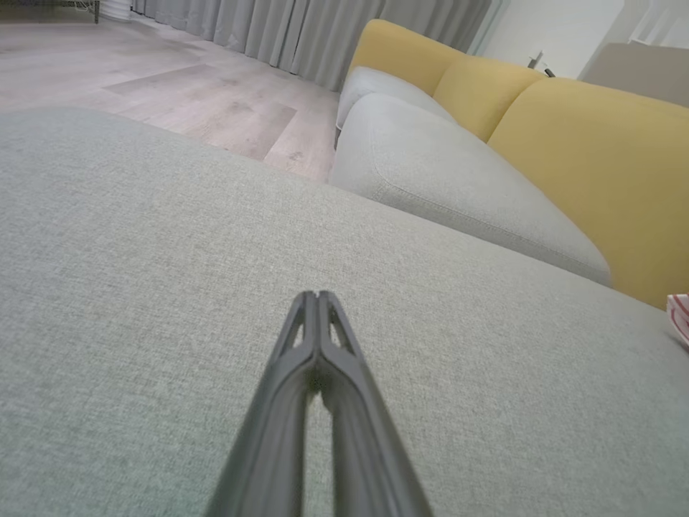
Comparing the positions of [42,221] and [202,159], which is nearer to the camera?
[42,221]

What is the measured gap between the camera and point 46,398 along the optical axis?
11.8 centimetres

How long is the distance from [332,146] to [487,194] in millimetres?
1331

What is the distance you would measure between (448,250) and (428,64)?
2655mm

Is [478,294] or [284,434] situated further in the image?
[478,294]

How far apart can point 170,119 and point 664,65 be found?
1804 mm

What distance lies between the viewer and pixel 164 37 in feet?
8.467

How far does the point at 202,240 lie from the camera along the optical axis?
22.2 cm

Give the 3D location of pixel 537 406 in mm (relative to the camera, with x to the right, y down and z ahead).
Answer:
(117, 90, 216)

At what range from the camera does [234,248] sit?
0.227 m

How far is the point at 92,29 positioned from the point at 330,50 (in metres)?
1.940

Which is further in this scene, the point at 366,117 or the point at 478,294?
the point at 366,117

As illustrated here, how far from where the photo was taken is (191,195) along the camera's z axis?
10.38 inches

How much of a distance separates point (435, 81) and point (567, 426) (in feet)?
9.176

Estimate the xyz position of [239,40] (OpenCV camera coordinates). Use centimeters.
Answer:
(-96.6, -200.5, 319.4)

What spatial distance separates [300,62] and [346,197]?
135.25 inches

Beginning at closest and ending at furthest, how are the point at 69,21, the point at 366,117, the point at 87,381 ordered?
the point at 87,381, the point at 366,117, the point at 69,21

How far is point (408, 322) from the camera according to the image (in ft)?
0.760

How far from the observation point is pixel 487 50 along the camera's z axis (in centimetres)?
283.0

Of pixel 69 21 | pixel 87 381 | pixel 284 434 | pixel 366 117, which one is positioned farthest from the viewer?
pixel 69 21

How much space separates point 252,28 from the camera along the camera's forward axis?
3.149 m

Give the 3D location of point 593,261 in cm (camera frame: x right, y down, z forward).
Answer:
(49.3, 0.7, 72.8)

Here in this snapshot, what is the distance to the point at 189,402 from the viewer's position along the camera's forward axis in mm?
138
